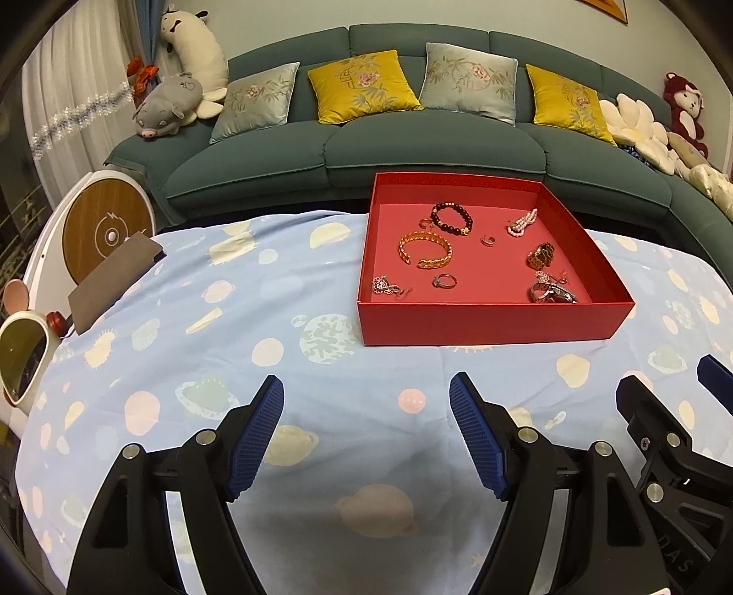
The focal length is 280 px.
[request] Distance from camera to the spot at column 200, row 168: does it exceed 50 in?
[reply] No
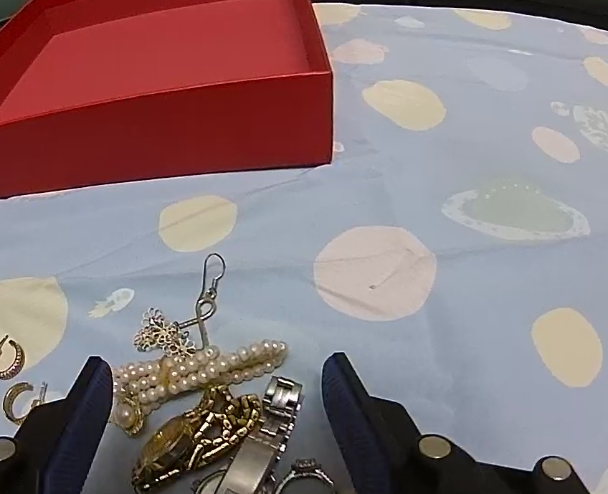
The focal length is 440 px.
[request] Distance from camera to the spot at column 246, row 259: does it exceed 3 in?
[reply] Yes
